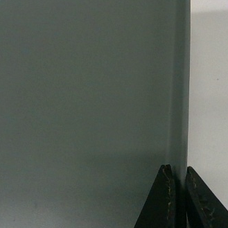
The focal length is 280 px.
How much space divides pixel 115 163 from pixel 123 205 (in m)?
0.017

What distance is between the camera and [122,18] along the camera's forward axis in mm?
155

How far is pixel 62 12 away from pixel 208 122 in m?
0.134

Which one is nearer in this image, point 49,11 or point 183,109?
point 183,109

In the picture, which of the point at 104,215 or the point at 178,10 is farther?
the point at 178,10

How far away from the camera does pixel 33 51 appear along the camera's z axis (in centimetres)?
16.3

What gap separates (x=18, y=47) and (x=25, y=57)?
1.1 cm

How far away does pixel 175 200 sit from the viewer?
0.079 meters

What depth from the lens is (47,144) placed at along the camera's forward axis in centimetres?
13.1

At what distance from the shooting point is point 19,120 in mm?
143

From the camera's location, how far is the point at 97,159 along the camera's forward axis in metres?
0.119

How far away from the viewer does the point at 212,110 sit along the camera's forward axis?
0.726 ft

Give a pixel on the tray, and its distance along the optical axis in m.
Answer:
[53, 100], 0.142 m

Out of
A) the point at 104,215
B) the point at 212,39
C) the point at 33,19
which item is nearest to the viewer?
the point at 104,215

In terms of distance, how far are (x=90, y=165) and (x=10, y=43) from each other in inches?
3.84

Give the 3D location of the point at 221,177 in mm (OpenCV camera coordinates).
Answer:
(78, 47, 194)

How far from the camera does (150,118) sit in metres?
0.121

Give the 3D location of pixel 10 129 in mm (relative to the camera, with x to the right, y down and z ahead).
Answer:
(-50, 8, 141)
